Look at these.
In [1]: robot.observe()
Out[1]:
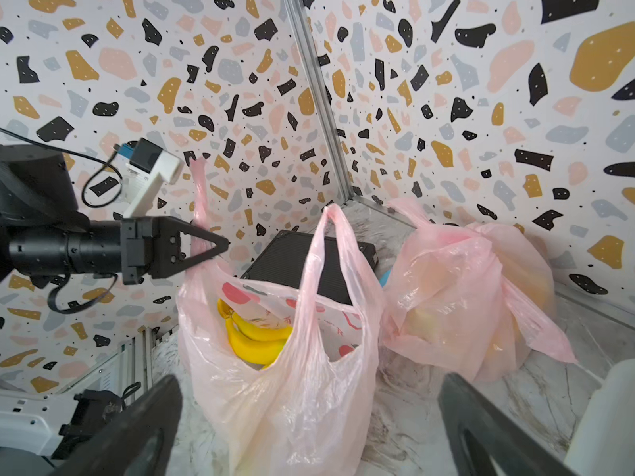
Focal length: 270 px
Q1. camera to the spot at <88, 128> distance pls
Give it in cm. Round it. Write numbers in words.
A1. Fifty-five centimetres

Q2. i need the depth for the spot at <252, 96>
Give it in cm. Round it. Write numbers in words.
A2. Sixty-nine centimetres

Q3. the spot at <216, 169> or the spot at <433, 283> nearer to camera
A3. The spot at <433, 283>

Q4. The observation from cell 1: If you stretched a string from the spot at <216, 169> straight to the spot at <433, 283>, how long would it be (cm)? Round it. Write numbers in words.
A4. Fifty-nine centimetres

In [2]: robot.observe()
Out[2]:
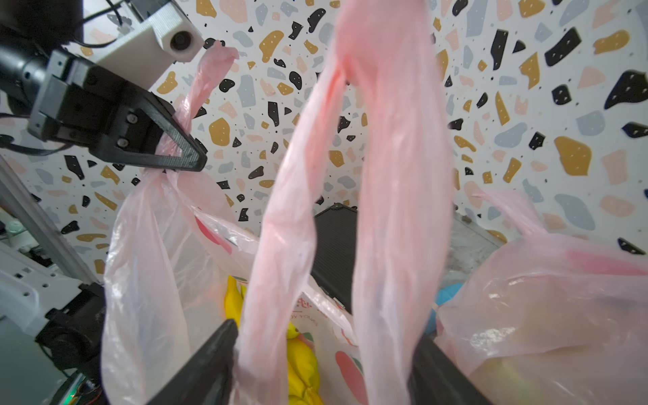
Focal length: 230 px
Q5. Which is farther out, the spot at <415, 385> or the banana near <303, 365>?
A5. The banana near <303, 365>

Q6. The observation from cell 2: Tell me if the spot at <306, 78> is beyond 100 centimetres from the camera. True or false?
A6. False

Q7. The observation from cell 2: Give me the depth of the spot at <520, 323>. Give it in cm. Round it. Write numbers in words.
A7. Nineteen centimetres

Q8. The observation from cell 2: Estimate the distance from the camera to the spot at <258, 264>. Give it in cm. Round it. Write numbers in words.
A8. Eight centimetres

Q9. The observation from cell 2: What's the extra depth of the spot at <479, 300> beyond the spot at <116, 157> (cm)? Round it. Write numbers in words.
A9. Four centimetres

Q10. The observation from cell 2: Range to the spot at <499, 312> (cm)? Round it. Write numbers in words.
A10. Twenty-one centimetres

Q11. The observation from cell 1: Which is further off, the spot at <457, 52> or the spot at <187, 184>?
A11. The spot at <187, 184>

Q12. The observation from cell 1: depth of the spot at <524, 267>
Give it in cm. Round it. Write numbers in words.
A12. Forty centimetres

